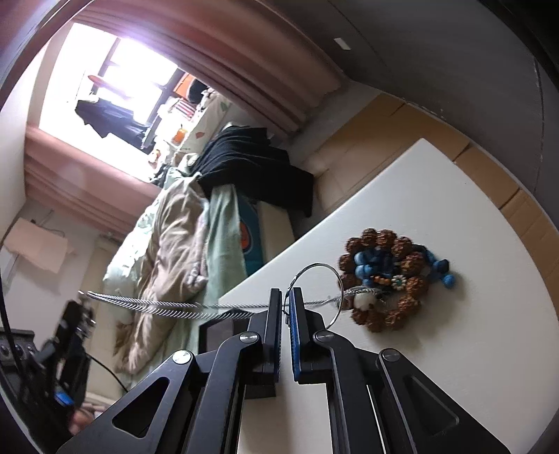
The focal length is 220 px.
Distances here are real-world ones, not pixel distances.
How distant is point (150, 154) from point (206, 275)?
2.356 m

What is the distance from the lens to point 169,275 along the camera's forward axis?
534 mm

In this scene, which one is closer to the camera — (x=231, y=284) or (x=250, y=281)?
(x=250, y=281)

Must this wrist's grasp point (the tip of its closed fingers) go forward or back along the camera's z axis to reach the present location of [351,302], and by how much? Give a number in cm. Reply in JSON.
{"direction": "forward", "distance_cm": 4.7}

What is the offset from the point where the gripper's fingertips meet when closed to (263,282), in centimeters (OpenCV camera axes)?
(-3.1, 2.7, 19.0)

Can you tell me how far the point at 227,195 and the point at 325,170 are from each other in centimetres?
56.1

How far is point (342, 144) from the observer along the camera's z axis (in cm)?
100.7

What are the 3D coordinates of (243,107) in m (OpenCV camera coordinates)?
(-0.254, -0.856, 1.187)

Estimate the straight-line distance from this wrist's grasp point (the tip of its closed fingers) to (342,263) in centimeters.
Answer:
8.3

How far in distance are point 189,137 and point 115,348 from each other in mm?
1859

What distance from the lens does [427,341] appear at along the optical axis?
0.128 m

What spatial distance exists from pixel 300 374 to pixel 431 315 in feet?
0.434

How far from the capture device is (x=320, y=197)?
0.993m

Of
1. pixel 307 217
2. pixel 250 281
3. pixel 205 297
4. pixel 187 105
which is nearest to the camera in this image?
pixel 250 281

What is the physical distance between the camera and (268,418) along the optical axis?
0.658 feet

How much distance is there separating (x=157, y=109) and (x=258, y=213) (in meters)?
2.236

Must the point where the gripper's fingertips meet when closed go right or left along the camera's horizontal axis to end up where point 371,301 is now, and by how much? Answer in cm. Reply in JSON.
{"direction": "right", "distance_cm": 7.2}

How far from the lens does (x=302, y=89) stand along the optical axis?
1173 mm

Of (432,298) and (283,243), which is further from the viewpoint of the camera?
(283,243)

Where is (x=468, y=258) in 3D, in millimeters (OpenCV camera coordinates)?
(147, 15, 124)

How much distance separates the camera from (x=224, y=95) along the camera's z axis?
1.096 m

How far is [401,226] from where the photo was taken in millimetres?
185

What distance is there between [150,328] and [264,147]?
958mm

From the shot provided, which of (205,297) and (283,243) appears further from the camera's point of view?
(283,243)

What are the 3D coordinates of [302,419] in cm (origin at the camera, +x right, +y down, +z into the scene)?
(2.1, 19.3, 17.2)

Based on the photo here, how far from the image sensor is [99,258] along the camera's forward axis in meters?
1.783

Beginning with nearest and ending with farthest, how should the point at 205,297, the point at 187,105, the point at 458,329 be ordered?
the point at 458,329 < the point at 205,297 < the point at 187,105
